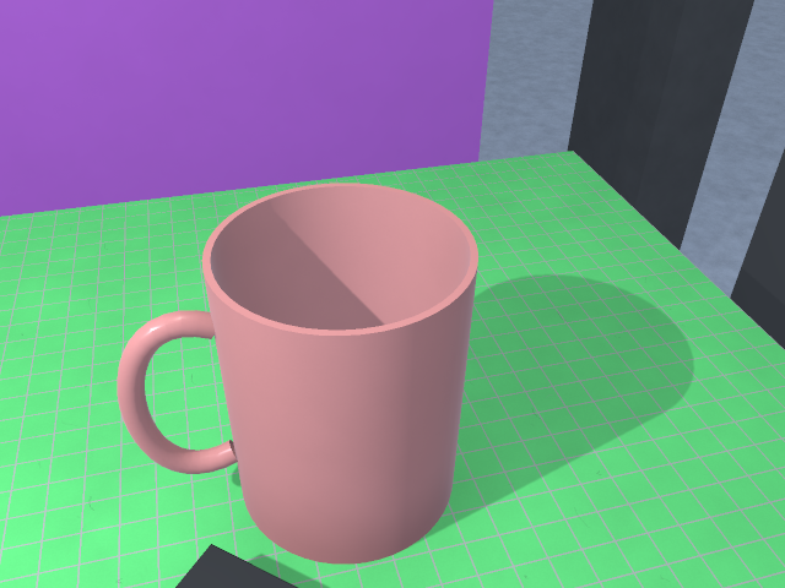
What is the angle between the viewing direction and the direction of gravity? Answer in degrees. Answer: 53
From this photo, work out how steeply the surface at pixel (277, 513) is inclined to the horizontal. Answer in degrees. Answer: 89
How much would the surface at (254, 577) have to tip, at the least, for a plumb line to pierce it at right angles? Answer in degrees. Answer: 0
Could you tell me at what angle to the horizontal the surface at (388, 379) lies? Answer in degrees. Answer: 90
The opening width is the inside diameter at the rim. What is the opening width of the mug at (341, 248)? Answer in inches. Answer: 3.7
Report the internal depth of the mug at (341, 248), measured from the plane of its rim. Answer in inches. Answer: 4.7
